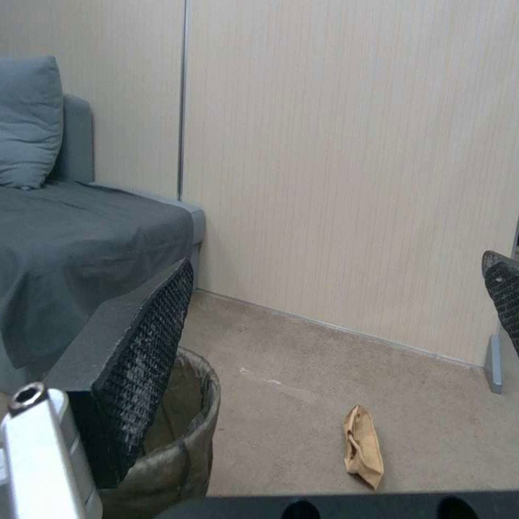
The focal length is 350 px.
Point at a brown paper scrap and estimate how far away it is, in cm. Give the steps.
Position in the image: (364, 445)
Edge pixels: (344, 451), (379, 444)
Span in the image = sqrt((379 - 344)^2 + (451 - 444)^2) = 36 px
Actual span: about 8.4 cm
Distance from the camera = focal length * actual span / span in the image = 350 * 8.4 / 36 = 81.7 cm
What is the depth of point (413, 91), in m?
1.14
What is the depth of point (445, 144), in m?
1.15
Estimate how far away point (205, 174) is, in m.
1.42
